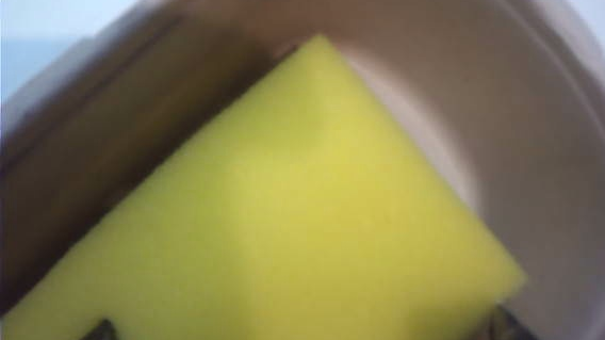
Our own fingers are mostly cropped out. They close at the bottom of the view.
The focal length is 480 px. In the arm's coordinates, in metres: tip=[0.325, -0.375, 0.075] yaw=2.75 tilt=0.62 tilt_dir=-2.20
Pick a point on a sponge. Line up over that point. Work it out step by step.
Sponge: pixel (276, 255)
Where the gripper would land: (301, 328)
Error right in the image ≈ -0.005 m
Error up in the image ≈ 0.015 m
Image right, in the arm's axes = (cos(yaw), sin(yaw)) = (cos(2.75), sin(2.75)) = (-0.924, 0.382)
Image up, in the arm's axes = (-sin(yaw), cos(yaw)) = (-0.382, -0.924)
Move = error right × image right + error up × image up = -0.005 × (-0.924, 0.382) + 0.015 × (-0.382, -0.924) = (-0.001, -0.016) m
New position = tip + move = (0.325, -0.375) + (-0.001, -0.016) = (0.324, -0.391) m
Distance to move = √((-0.001)² + (-0.016)²) = 0.016 m
Lined up before moving (within 0.02 m)? 0.016 < 0.02, so yes
